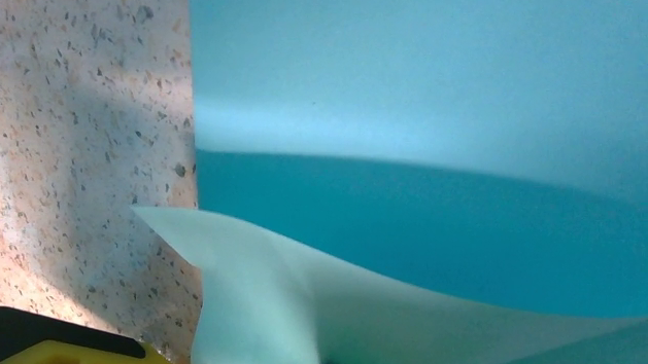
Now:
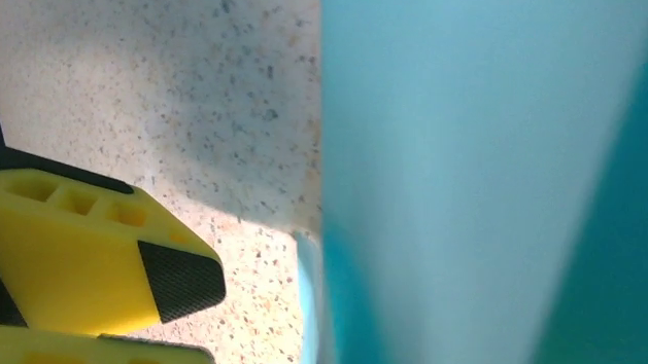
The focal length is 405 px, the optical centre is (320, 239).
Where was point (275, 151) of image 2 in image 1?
[151, 63]
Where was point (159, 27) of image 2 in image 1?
out of view
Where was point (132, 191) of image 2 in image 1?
moved
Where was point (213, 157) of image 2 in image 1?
[69, 78]
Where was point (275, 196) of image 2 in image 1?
[153, 123]
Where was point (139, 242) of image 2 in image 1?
moved
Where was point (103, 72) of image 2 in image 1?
out of view
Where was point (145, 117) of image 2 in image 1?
out of view
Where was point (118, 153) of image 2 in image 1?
out of view
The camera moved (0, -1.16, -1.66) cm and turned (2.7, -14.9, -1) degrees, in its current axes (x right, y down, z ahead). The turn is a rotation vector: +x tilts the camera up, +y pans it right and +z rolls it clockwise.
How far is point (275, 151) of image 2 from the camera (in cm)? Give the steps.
Match in image 1: (151, 63)
Lens distortion: small
Corrected for the turn = (151, 63) rotated by (-2.7, 14.9, 1) degrees = (269, 94)
Disparity in y = 94 − 151 = -57 px
Pixels from centre = 94 − 239 = -145 px
Depth = (focal length × move down − pixels from centre × move ahead) / disparity = (405 × (-1.16) − (-145) × (-1.66)) / (-57) = (-469.8 − 240.7) / (-57) = -710.5 / (-57) = 12.5 cm
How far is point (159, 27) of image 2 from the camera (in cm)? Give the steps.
Match in image 1: out of view, so can't triangulate
Depth ≈ 15.7 cm
